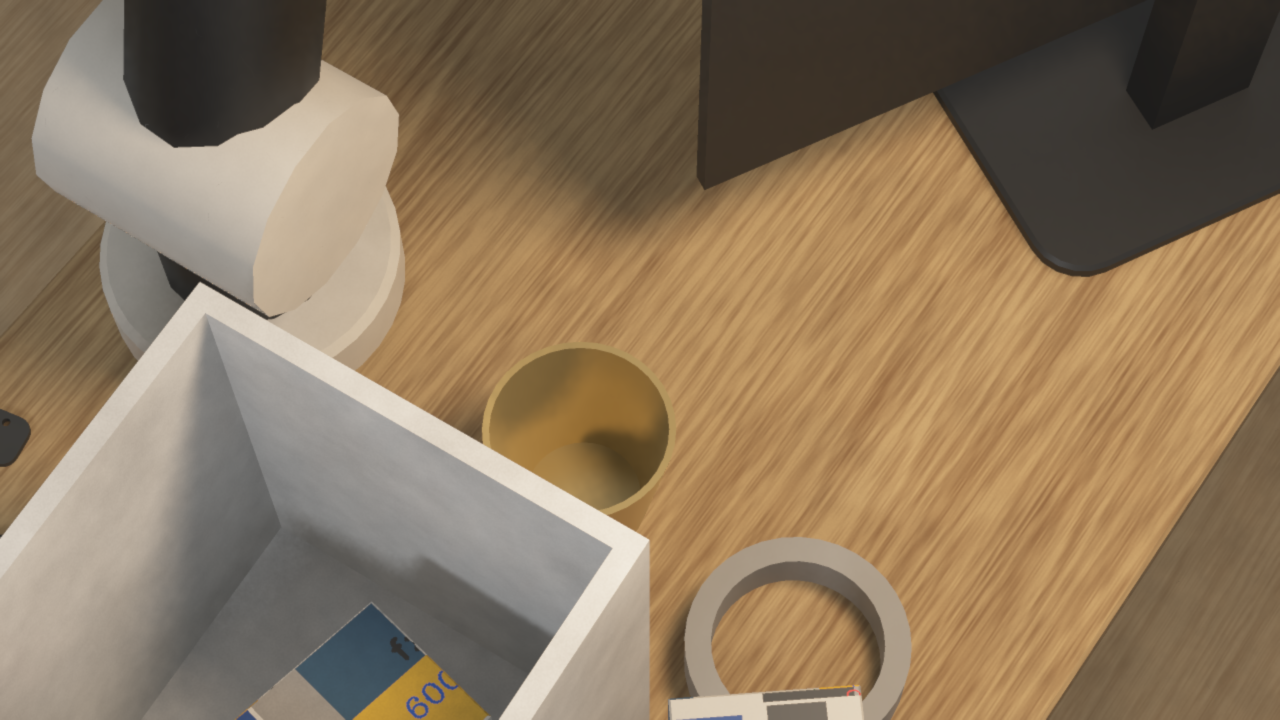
- What's the depth to the cup at (586, 425)?
- About 115cm
- does the camera sit more than 50cm from point (383, 560)
(Y/N)
- Y
- What's the camera depth reading for point (153, 718)?
- About 111cm
- Camera-to-point (196, 647) range?
- About 112cm
- the depth at point (129, 308)?
- About 116cm
- Length of the straight line joining the cup at (586, 425) and point (153, 718)?
- About 23cm
- Give the depth of point (199, 608) relative to the camera.
- About 110cm
- what depth is point (1179, 185) at
- About 121cm
